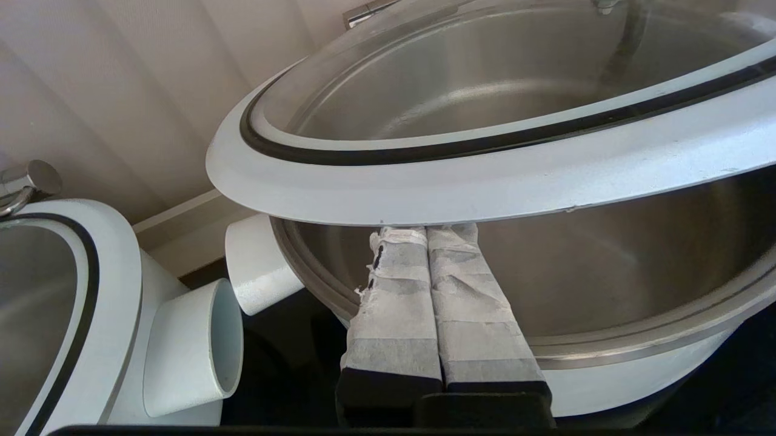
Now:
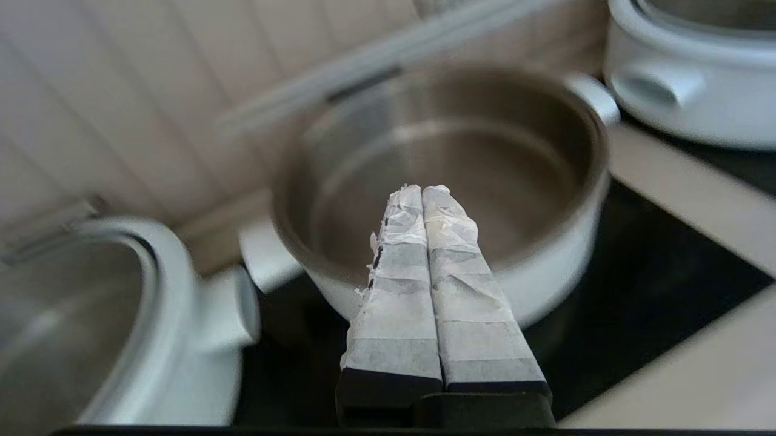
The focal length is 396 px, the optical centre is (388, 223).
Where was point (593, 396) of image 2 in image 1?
out of view
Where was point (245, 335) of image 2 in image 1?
[215, 393]
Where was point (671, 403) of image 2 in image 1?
out of view
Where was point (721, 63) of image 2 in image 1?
out of view
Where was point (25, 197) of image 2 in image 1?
out of view
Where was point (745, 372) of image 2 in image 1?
out of view
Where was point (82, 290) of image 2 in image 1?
[26, 288]
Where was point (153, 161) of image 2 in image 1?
[122, 122]
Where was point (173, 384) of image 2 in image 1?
out of view
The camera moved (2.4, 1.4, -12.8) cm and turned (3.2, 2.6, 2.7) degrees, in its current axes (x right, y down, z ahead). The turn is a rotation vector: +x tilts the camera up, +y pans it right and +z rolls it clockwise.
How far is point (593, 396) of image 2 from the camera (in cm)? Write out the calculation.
Match in image 1: out of view, so can't triangulate
Depth ≈ 32.8 cm
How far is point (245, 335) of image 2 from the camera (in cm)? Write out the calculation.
Match in image 1: (215, 393)
Lens distortion: small
Without the rotation = (215, 393) rotated by (-3.2, -2.6, -2.7) degrees = (197, 433)
Shift in y = 433 − 335 = 98 px
Pixels from centre = 433 − 223 = 210 px
Depth = (focal length × move down − pixels from centre × move ahead) ÷ shift = (396 × 1.4 − 210 × (-12.8)) ÷ 98 = (554.4 − (-2688)) ÷ 98 = 3242.4 ÷ 98 = 33.1 cm
